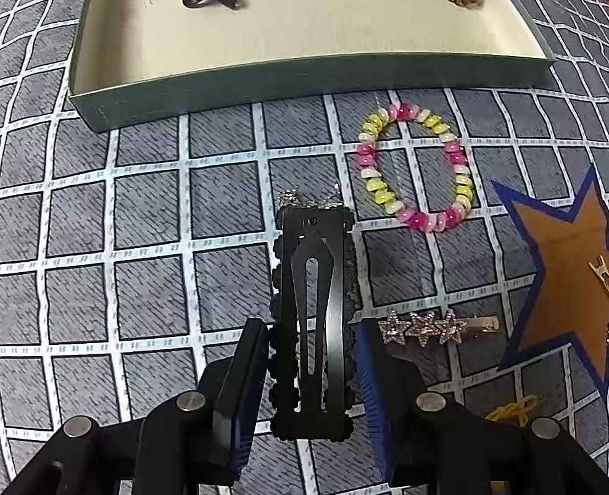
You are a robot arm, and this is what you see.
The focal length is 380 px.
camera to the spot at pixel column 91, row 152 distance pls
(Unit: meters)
0.174 meters.
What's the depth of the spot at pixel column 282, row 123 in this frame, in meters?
0.190 meters.
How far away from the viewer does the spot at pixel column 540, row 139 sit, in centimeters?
21.3 centimeters.
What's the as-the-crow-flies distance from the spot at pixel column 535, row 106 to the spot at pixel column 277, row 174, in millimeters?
191 millimeters.
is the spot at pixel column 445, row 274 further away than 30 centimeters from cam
No.
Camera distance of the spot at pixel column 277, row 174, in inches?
7.2 inches.
